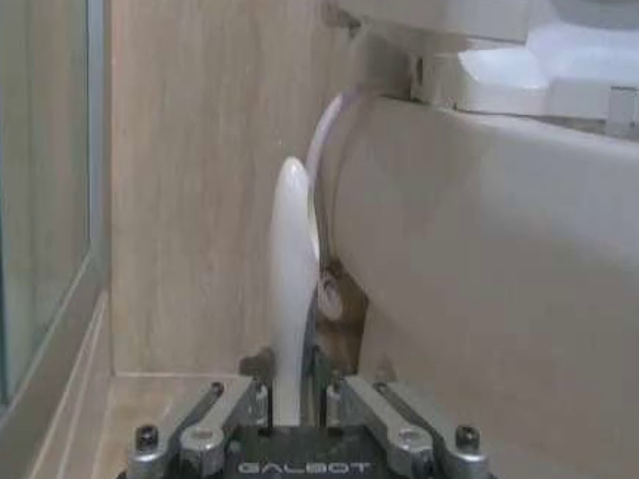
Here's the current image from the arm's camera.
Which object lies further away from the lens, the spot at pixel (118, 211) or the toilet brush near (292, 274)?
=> the spot at pixel (118, 211)
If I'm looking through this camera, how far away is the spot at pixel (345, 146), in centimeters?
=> 64.1 cm
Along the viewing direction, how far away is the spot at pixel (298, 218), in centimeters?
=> 19.1 cm
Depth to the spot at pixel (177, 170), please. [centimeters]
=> 80.0 cm
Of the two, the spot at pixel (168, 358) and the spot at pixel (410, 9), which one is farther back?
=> the spot at pixel (168, 358)
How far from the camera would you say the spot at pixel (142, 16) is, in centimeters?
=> 74.6 cm
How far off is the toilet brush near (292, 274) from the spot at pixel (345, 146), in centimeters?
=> 46.6 cm
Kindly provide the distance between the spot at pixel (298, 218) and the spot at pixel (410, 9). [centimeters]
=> 26.0 cm
